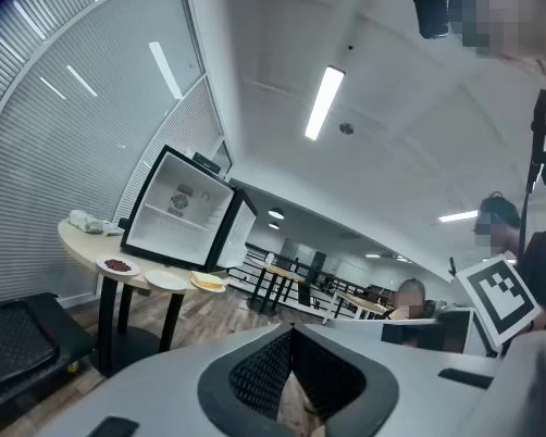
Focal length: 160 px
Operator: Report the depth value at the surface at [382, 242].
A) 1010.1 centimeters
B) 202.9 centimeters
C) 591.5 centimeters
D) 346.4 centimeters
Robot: D
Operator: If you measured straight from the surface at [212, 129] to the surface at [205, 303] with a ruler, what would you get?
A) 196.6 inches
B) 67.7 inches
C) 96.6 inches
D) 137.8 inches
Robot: C
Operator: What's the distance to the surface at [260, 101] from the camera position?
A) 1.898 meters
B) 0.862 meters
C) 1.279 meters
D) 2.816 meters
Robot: D
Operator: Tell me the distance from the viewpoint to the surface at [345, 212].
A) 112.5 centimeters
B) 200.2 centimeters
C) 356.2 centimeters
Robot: C
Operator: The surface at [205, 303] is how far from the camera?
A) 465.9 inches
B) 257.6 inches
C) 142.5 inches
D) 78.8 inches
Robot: D
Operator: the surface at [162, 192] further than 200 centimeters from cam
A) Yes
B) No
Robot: B
